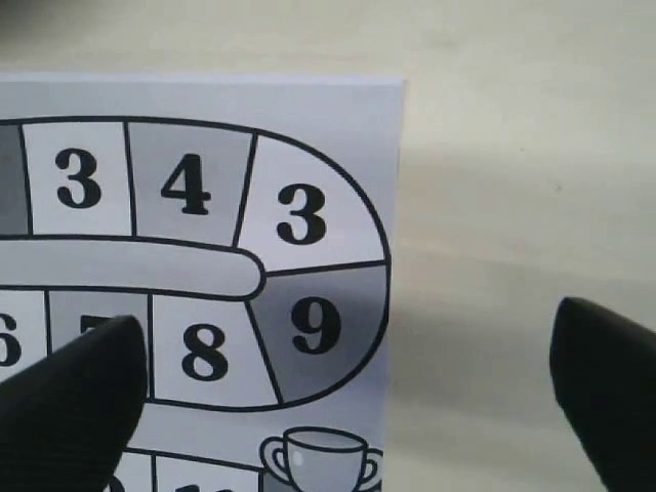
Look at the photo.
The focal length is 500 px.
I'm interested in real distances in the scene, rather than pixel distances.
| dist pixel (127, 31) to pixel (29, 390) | 15 cm |
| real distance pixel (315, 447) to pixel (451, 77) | 15 cm |
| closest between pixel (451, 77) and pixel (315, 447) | pixel (451, 77) |
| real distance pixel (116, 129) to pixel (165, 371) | 10 cm |
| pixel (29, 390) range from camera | 8 cm |
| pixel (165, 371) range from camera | 20 cm |
